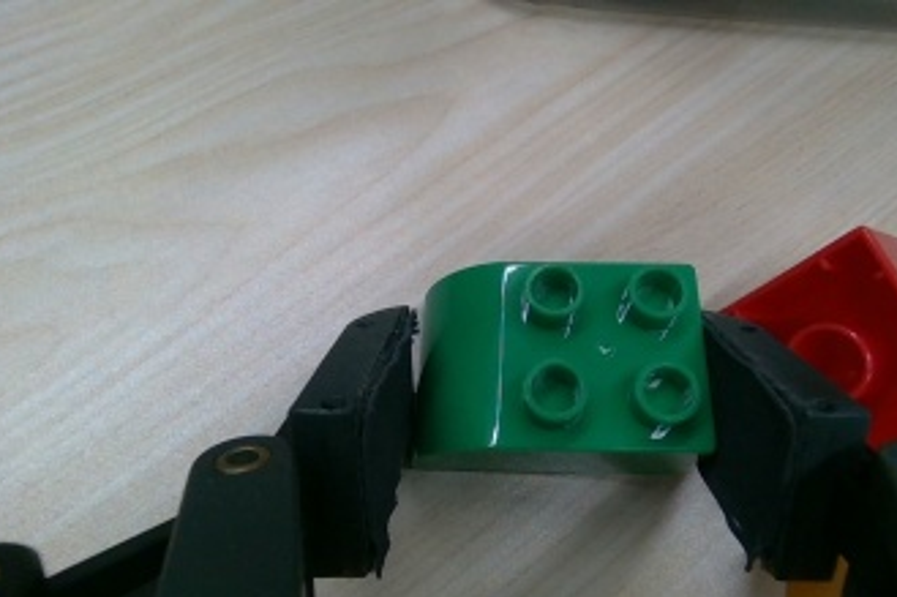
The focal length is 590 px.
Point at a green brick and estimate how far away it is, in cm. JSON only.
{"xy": [565, 388], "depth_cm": 8.0}
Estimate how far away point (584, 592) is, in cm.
10.0
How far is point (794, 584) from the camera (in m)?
0.10
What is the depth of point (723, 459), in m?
0.08
